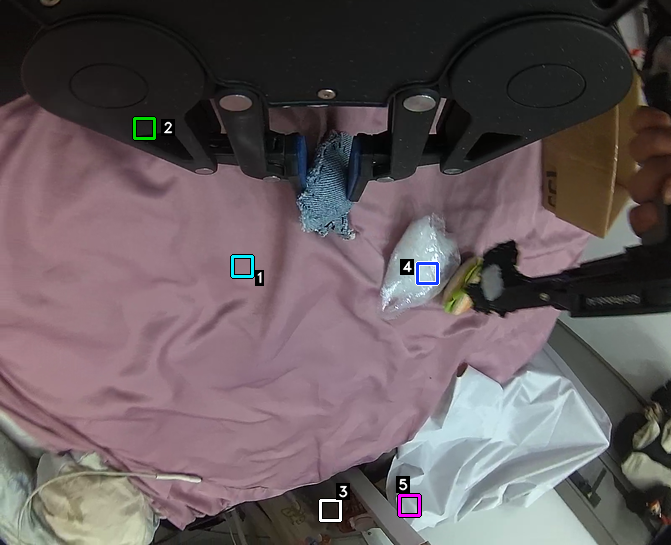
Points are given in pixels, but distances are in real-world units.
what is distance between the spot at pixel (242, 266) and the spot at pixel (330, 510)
approx. 767mm

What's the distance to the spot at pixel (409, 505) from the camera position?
approx. 487mm

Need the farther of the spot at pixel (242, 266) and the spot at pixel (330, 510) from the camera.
the spot at pixel (330, 510)

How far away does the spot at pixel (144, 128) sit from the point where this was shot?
approx. 58mm

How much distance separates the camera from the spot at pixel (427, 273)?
approx. 222mm

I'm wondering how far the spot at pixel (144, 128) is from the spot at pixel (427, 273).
approx. 204mm

